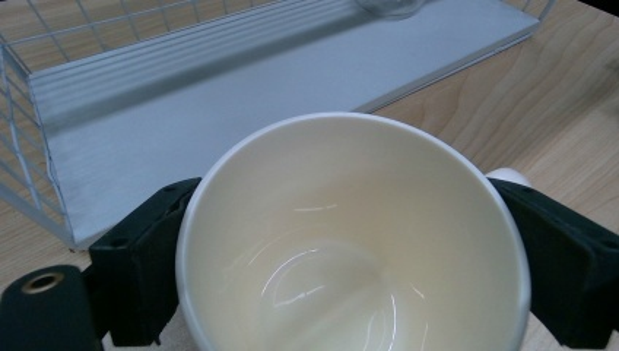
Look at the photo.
Estimate how far from the lens the spot at (447, 95) is. Use cm. A rough figure will do.
Answer:
25 cm
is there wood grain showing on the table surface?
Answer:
Yes, wood grain is visible.
closer to camera: the spot at (333, 261) or the spot at (498, 119)?
Answer:
the spot at (333, 261)
How far away does the spot at (421, 221) sit from the point where this was shot, in cm? A rough figure will do.
Answer:
10 cm
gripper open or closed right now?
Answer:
The gripper is open, with its fingers spread to either side of the cup.
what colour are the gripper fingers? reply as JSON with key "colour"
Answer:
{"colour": "black"}
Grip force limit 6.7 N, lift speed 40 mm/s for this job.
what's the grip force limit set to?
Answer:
The grip force limit is 6.7 N.
is the mug at (351, 247) closer than 18 cm to the camera
(yes/no)
Answer:
yes
